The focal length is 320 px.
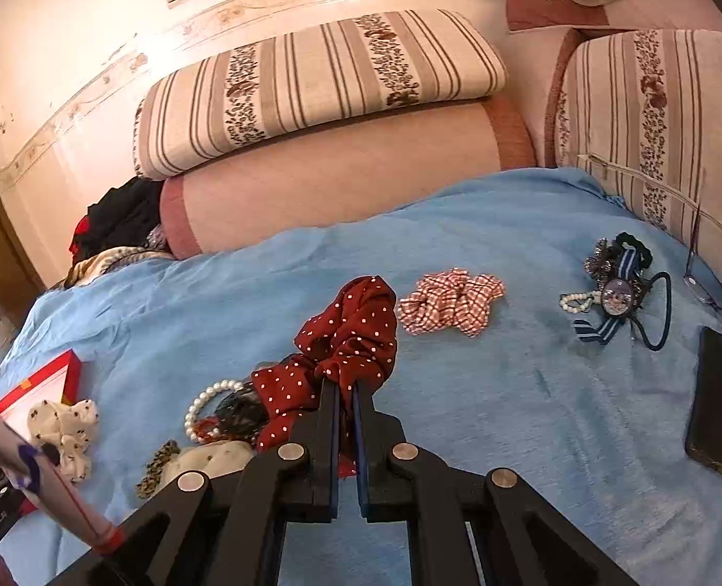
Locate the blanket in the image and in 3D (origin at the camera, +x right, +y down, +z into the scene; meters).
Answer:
[528, 415], at (0.124, 0.088, 0.201)

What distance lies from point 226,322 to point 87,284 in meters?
0.547

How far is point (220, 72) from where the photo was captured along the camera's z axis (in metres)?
0.500

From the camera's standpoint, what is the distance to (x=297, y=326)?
1.101 ft

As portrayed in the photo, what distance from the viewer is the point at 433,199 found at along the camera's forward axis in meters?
0.543

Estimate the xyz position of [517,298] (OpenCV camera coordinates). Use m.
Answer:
(0.160, 0.004, 0.300)

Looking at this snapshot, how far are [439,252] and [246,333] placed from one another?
9.98 inches

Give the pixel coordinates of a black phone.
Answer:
(720, 409)

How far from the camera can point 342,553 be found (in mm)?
150

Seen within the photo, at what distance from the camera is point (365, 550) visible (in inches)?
5.91

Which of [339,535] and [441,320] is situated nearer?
[339,535]

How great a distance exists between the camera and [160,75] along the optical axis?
0.607 metres

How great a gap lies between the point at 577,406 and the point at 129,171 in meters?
1.142

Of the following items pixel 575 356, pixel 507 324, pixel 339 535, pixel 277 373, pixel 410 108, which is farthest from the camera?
pixel 410 108

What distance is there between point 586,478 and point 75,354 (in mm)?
683

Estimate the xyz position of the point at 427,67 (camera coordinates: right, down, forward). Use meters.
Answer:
(0.121, -0.392, 0.448)

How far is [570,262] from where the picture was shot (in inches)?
12.79

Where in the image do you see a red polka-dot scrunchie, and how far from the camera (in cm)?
(349,334), 13.5 cm

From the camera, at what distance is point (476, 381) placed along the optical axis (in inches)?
9.40

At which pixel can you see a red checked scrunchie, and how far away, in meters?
(450, 301), 0.275 meters

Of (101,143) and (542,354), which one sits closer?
(542,354)
